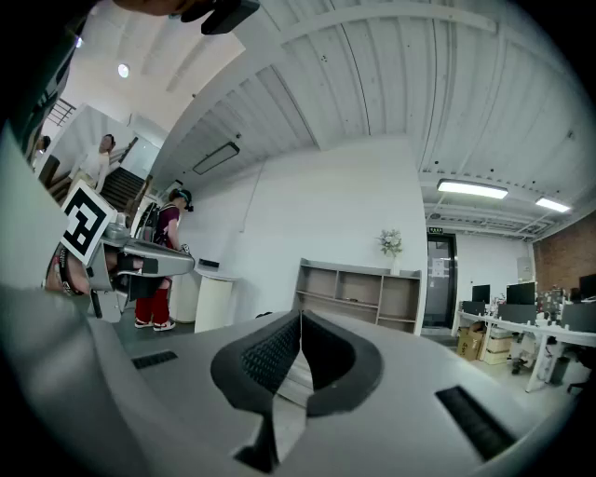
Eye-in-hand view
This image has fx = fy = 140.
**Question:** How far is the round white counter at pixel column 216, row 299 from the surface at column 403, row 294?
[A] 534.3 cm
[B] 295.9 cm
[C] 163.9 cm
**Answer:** [C]

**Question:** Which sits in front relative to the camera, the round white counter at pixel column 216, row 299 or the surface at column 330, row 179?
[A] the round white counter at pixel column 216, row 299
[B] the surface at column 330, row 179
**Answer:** [A]

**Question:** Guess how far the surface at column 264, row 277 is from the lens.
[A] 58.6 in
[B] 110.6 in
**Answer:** [A]

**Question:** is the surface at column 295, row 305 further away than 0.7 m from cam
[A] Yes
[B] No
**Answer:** [A]

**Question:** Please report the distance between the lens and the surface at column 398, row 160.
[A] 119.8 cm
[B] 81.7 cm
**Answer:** [A]

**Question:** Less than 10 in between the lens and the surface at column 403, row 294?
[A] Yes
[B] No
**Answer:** [B]

